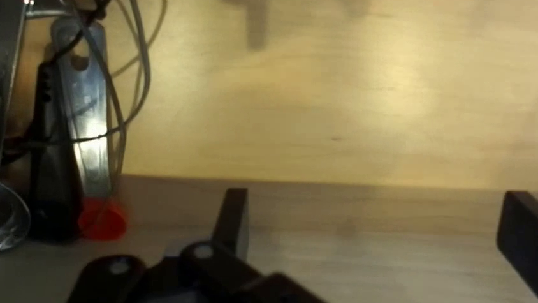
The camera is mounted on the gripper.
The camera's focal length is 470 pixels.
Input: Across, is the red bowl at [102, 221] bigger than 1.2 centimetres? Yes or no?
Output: yes
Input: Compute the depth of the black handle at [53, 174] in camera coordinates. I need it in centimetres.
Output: 21.2 centimetres.
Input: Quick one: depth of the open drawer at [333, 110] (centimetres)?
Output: 22.6 centimetres or so.
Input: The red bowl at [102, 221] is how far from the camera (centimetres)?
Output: About 23.2 centimetres.
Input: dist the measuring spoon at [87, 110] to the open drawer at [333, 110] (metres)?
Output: Around 0.112 metres.
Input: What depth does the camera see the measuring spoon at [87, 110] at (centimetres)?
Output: About 20.4 centimetres from the camera.
